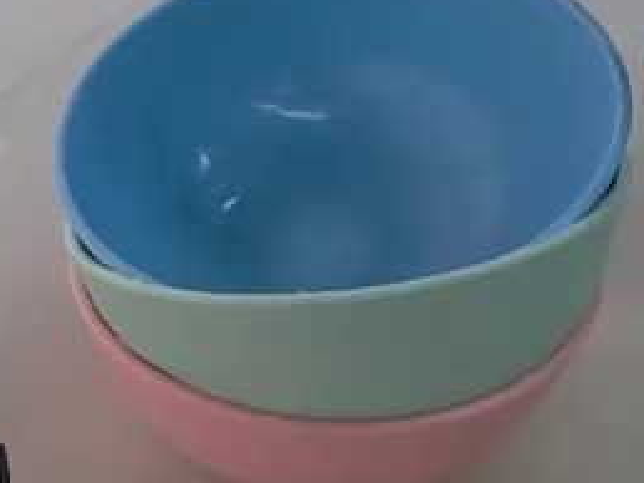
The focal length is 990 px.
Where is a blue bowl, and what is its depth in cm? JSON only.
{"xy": [326, 120], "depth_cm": 27.9}
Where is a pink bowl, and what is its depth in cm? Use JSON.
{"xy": [287, 456], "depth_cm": 20.8}
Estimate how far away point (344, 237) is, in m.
0.28
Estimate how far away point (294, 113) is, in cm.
27.9
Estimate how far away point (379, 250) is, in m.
0.27
